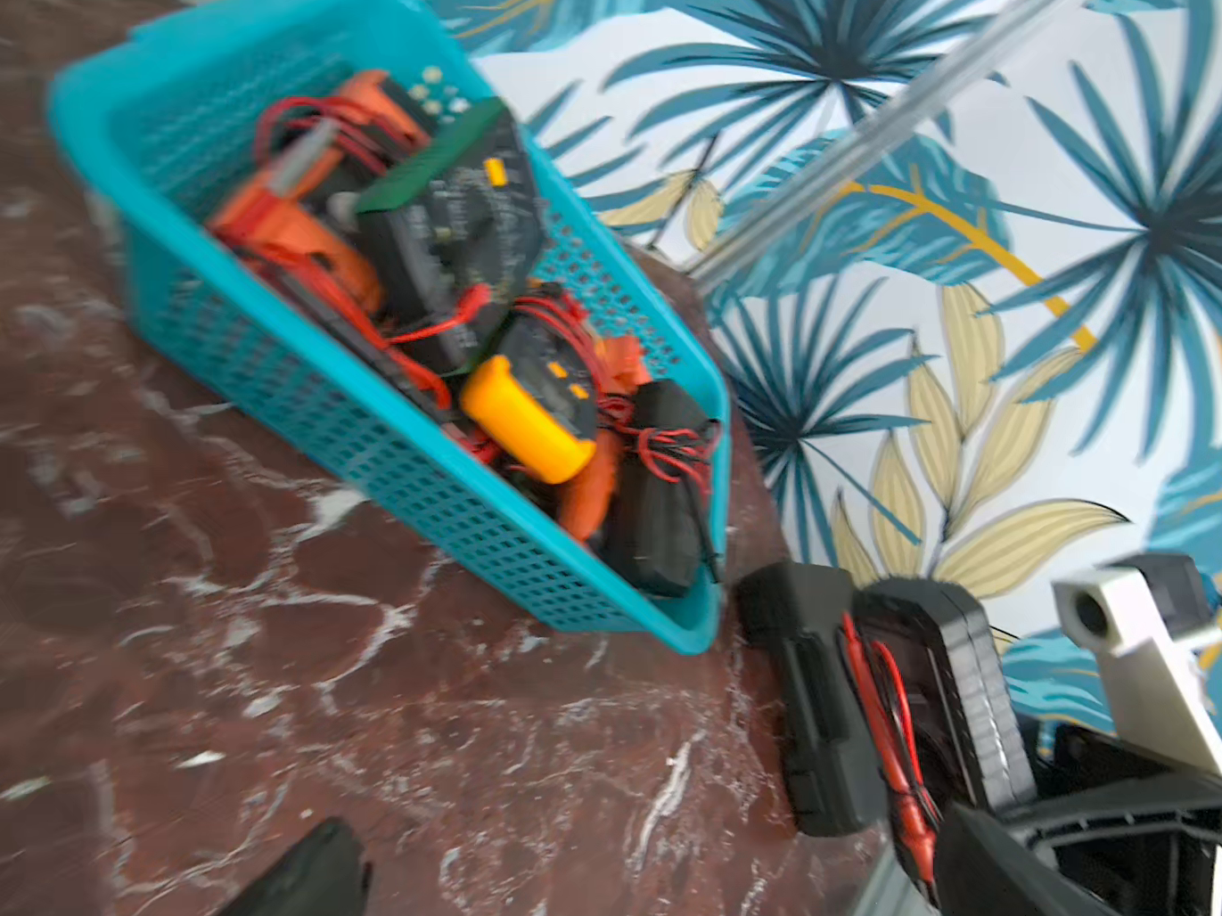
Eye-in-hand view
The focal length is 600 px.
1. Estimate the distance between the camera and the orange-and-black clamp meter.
30.0 cm
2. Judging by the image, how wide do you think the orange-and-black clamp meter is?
7.0 cm
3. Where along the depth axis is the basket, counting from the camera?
22.1 cm
